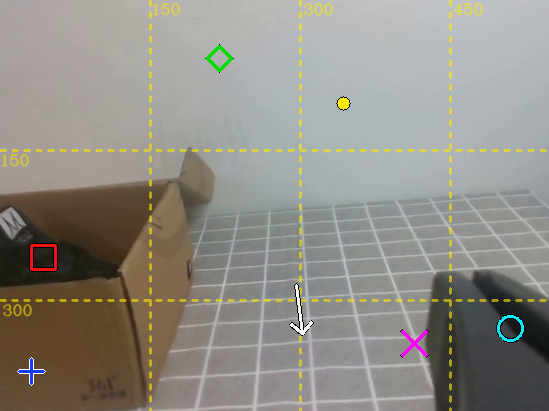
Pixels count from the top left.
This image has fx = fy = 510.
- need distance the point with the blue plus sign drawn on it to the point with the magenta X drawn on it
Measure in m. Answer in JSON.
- {"value_m": 0.326}
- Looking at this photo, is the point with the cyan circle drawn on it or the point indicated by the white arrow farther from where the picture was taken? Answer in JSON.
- {"value": "point indicated by the white arrow"}
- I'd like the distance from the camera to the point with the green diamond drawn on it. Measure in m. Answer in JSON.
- {"value_m": 0.702}
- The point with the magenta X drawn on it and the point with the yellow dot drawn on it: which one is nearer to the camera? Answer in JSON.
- {"value": "point with the magenta X drawn on it"}
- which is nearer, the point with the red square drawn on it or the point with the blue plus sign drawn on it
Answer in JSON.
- {"value": "point with the blue plus sign drawn on it"}
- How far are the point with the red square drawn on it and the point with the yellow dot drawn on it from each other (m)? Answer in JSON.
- {"value_m": 0.436}
